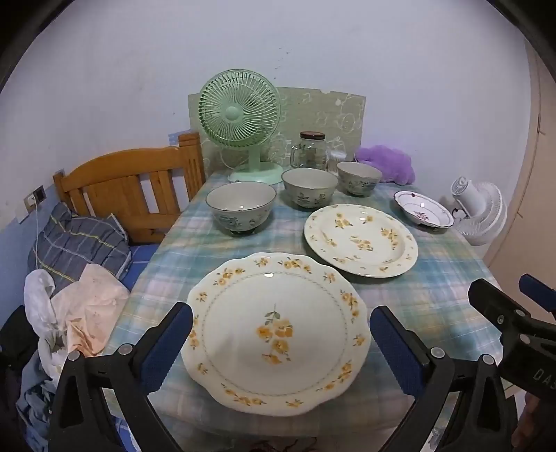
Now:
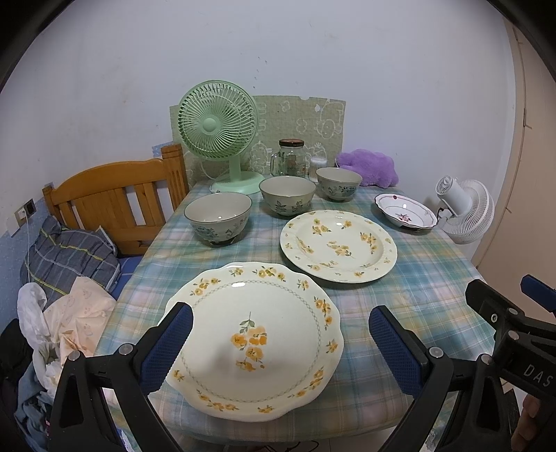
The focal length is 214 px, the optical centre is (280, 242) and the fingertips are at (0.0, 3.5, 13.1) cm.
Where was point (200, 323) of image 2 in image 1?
[223, 314]
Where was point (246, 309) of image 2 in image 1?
[271, 300]
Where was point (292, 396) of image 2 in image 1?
[320, 390]
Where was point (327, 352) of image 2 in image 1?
[354, 345]
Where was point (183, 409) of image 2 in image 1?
[204, 403]
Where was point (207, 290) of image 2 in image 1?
[230, 280]
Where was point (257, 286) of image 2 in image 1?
[282, 277]
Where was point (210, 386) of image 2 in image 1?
[235, 380]
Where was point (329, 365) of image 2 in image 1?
[357, 359]
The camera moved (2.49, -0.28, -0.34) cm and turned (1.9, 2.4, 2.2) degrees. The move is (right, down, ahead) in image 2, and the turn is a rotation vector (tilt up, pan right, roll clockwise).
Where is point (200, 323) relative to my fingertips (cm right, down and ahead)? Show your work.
In image 1: (223, 314)
Lens distortion: too large to triangulate
Depth ≈ 24.3 cm
Right of the camera ≈ -10.1 cm
Down from the camera ≈ 10.2 cm
From the fingertips = (right, down, depth) - fingertips = (-10.1, 10.2, 24.3) - (0.0, 3.5, 13.1) = (-10.1, 6.7, 11.2) cm
Between the fingers? no
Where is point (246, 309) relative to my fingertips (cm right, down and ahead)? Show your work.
In image 1: (271, 300)
Lens distortion: too large to triangulate
Depth ≈ 27.0 cm
Right of the camera ≈ -4.4 cm
Down from the camera ≈ 8.8 cm
From the fingertips = (right, down, depth) - fingertips = (-4.4, 8.8, 27.0) - (0.0, 3.5, 13.1) = (-4.4, 5.3, 13.9) cm
Between the fingers? no
